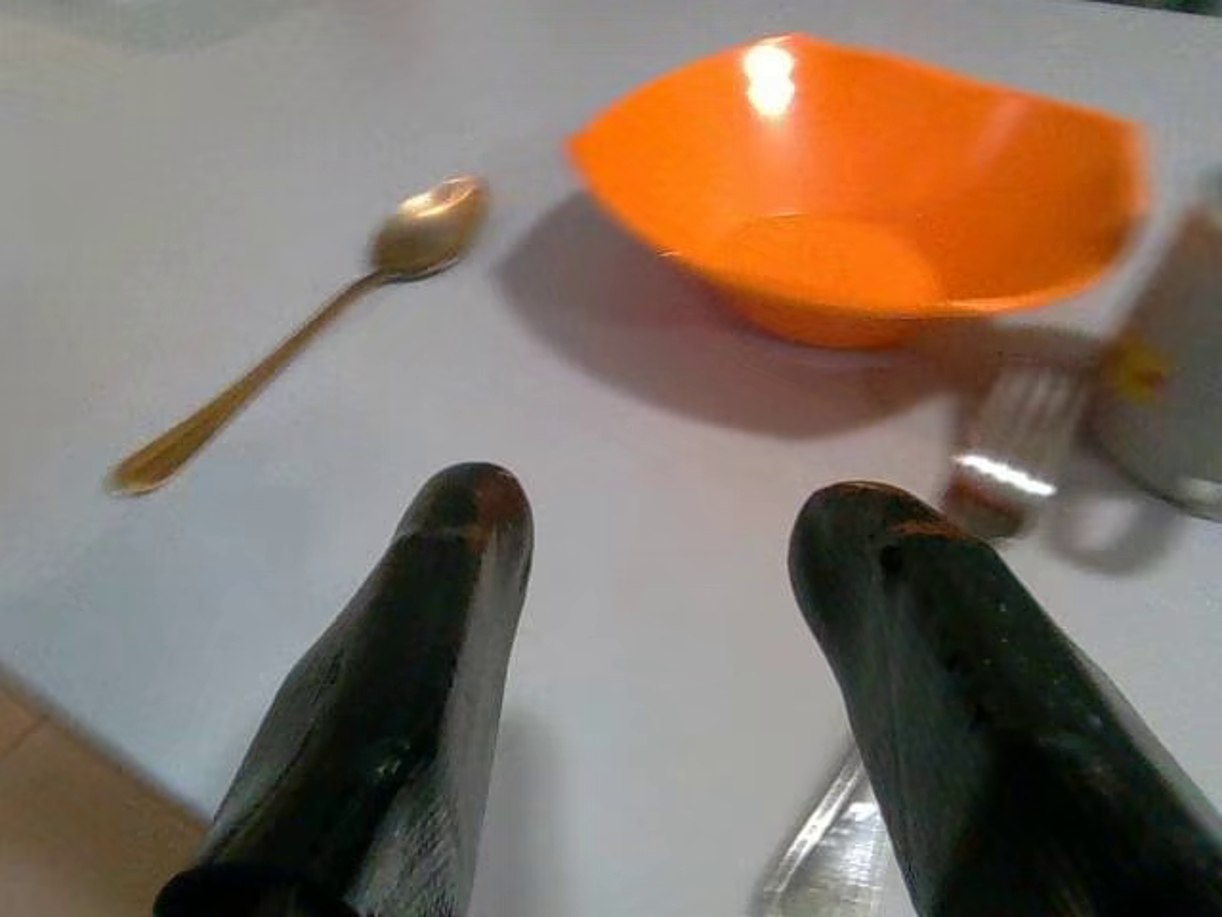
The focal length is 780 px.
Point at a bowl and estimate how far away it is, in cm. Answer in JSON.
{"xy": [858, 182], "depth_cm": 31.8}
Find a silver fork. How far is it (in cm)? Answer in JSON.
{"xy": [1011, 455], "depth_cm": 22.9}
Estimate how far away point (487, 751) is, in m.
0.079
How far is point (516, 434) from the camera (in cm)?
24.1
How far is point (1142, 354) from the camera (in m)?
0.228
